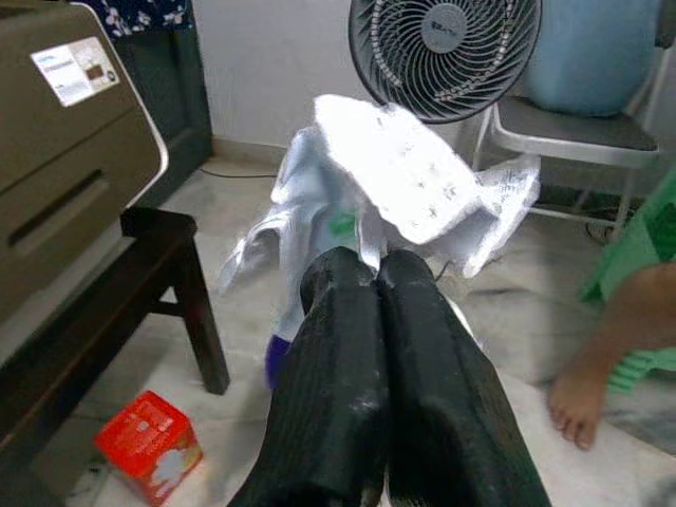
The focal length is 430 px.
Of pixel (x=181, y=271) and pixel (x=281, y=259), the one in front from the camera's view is pixel (x=281, y=259).
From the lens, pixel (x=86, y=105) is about 43.9 cm away.
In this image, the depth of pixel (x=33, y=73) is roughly 38.8 cm.
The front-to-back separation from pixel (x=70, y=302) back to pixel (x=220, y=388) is 37.2 cm.
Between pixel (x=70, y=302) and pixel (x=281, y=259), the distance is 49.6 cm.
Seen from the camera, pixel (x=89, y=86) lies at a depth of 44.5 cm.
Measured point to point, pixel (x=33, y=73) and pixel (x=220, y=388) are 66.3 cm apart.
